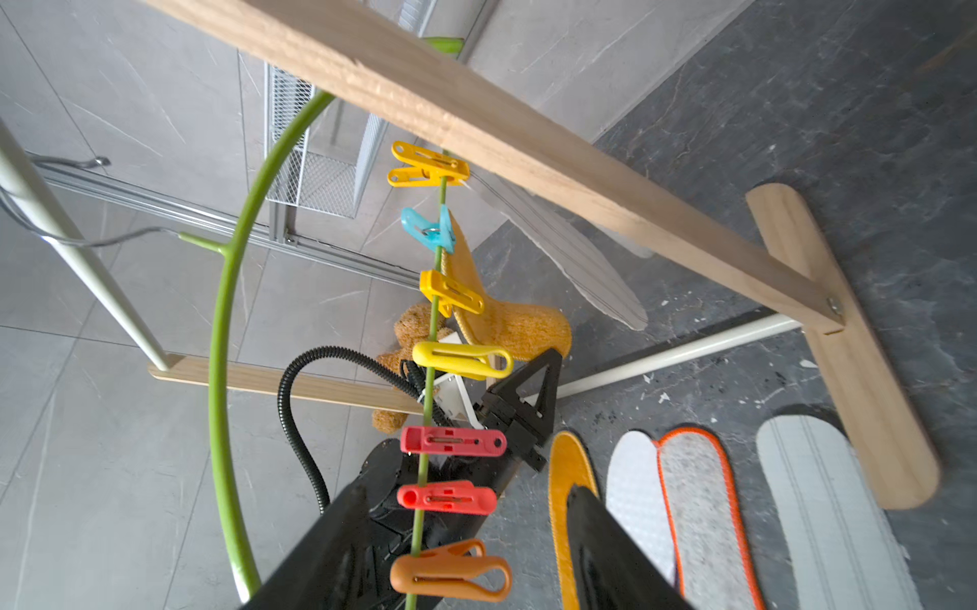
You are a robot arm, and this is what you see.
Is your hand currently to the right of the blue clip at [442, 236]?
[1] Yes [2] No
1
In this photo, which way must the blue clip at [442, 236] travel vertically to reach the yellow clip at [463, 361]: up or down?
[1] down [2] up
1
